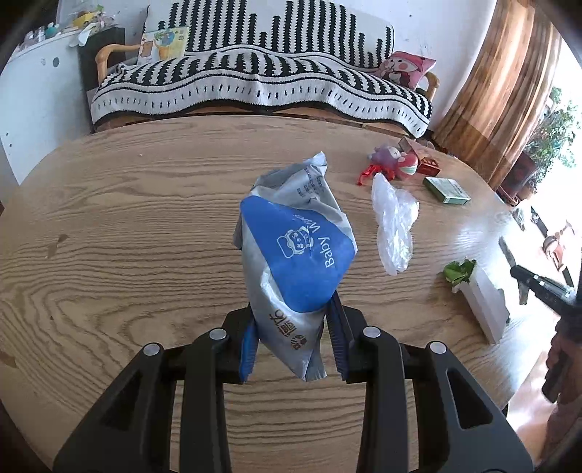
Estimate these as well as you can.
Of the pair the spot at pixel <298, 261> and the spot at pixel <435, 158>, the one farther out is the spot at pixel <435, 158>.
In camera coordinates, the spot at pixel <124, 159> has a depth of 10 inches.
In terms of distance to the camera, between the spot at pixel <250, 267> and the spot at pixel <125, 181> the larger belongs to the spot at pixel <125, 181>.
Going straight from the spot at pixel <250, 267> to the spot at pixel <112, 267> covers 6 inches.
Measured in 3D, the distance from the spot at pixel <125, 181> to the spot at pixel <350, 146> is 13 inches.
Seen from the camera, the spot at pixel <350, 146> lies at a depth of 14 inches.
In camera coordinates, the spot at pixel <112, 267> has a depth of 6 inches.
